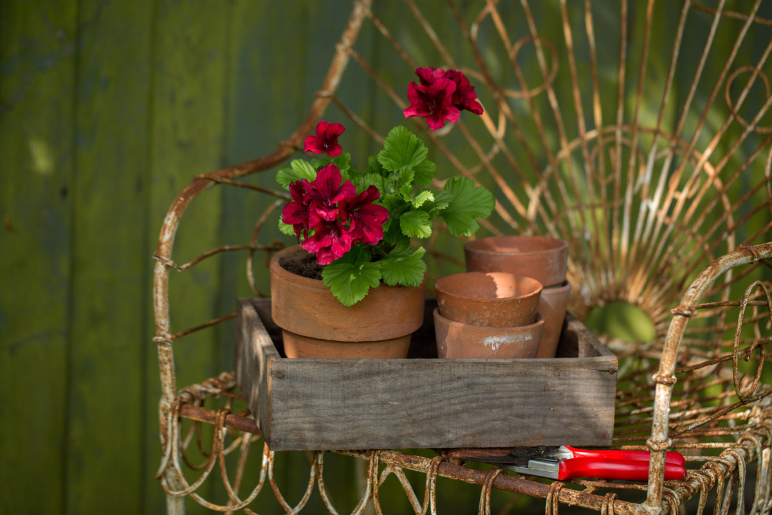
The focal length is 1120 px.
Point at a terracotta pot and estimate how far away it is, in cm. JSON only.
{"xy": [340, 321], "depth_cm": 108.0}
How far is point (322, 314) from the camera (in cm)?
108.0
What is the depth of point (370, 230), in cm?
100.3
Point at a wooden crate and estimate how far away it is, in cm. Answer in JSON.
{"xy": [424, 394], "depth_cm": 107.1}
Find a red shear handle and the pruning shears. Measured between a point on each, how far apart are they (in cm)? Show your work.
Red shear handle: at (614, 468), depth ≈ 105.6 cm
Pruning shears: at (584, 463), depth ≈ 105.1 cm
Offset in the image plane ≈ 3.0 cm
Depth offset = 105.6 - 105.1 = 0.5 cm
Total distance = √(offset in the image plane² + depth offset²) = √(3.0² + 0.5²) = 3.0 cm
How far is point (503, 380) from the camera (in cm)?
107.6
